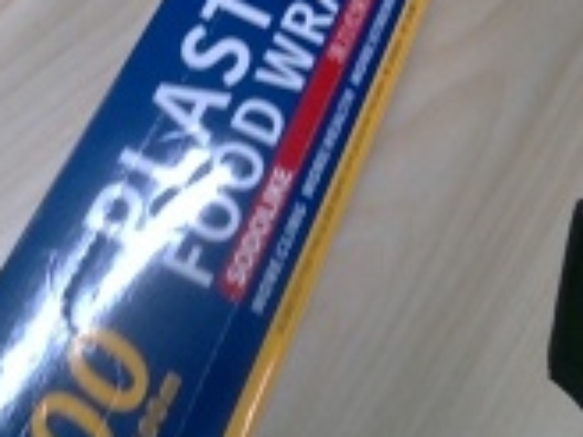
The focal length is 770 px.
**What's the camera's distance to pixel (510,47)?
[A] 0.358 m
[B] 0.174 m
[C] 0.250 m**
C

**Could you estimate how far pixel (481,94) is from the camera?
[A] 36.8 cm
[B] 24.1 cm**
B

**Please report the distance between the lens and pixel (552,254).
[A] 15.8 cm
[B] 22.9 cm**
B

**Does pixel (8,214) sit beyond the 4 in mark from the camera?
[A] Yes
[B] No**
A

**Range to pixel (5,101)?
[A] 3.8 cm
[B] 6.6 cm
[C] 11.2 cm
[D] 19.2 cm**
D

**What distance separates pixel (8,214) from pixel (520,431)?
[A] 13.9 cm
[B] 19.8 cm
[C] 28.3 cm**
A

